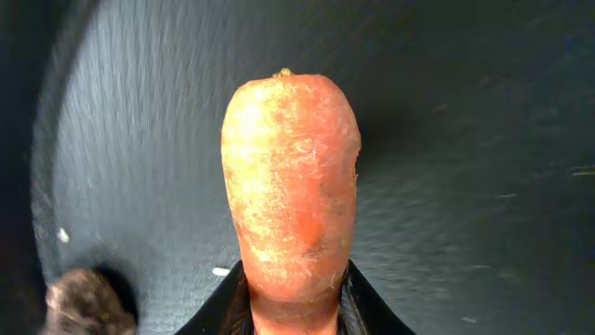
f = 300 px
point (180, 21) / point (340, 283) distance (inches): 4.1
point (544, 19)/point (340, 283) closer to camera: point (340, 283)
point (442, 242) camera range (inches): 4.9
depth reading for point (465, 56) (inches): 4.3
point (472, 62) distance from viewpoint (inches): 4.3
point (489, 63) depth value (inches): 4.3
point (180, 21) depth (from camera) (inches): 4.3
